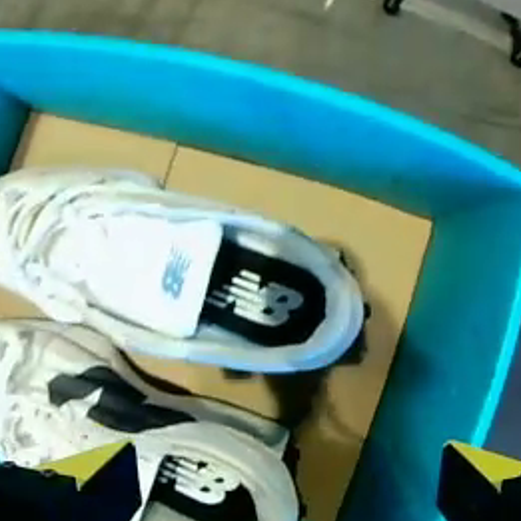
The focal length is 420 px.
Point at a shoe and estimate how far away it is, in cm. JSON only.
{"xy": [186, 278], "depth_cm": 20.5}
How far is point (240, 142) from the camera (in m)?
0.267
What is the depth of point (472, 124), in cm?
114.4
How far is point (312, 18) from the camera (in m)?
1.079
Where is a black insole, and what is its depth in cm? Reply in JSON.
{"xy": [270, 302], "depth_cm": 27.0}
